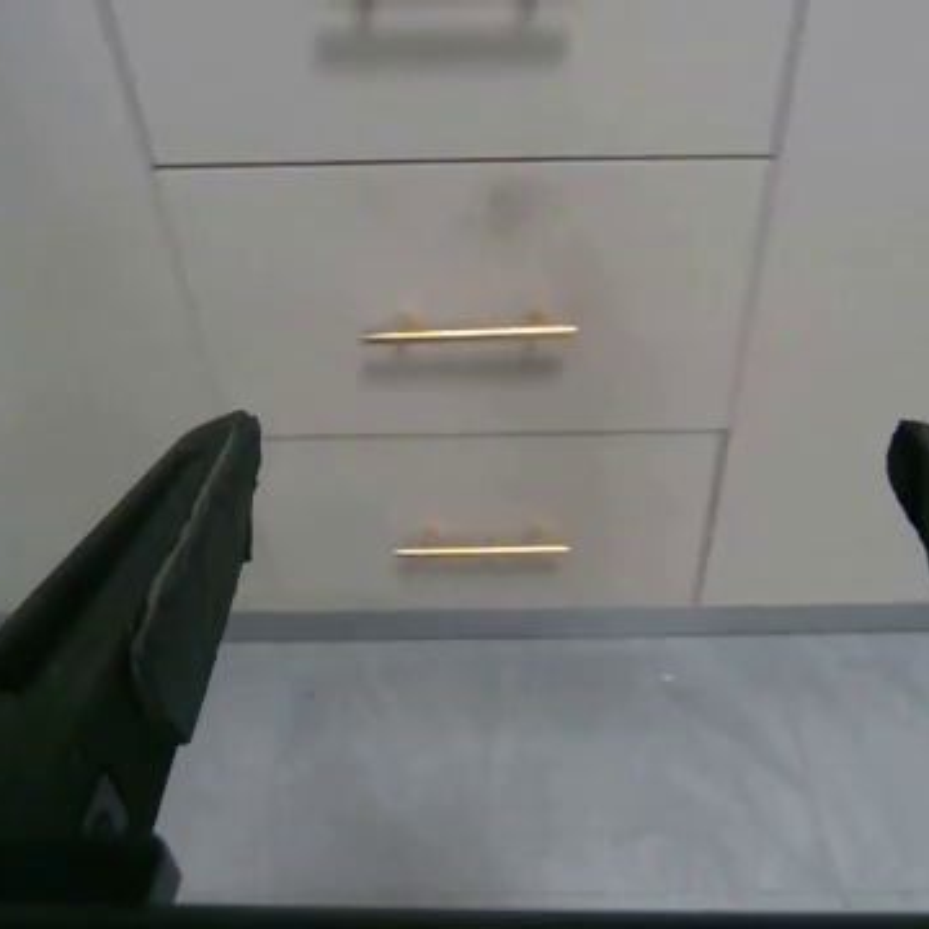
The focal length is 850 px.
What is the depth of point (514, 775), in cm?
79.3
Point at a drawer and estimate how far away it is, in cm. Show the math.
Position in the image: (277, 78)
Endpoints: (135, 82), (778, 82)
Apparent span = 778 - 135 = 643 px
True span ~ 38.8 cm
Depth = focal length * true span / apparent span = 850 * 38.8 / 643 = 51.3 cm
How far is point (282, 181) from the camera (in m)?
0.546
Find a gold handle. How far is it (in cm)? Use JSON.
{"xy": [409, 334], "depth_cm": 60.2}
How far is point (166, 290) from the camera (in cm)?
60.0
